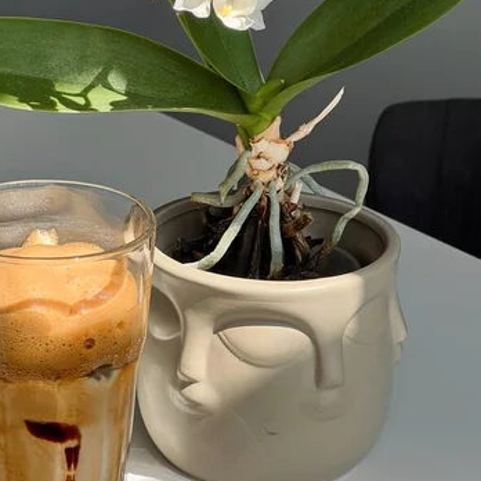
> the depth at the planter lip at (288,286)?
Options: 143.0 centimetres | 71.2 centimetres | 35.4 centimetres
71.2 centimetres
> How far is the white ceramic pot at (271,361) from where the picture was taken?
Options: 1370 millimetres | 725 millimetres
725 millimetres
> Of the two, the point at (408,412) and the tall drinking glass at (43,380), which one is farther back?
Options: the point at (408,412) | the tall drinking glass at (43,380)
the point at (408,412)
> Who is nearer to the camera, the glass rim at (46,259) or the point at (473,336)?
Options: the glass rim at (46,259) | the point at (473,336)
the glass rim at (46,259)
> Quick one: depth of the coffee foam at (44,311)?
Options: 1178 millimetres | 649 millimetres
649 millimetres
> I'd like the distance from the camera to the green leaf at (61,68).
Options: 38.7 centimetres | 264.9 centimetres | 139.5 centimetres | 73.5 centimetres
73.5 centimetres
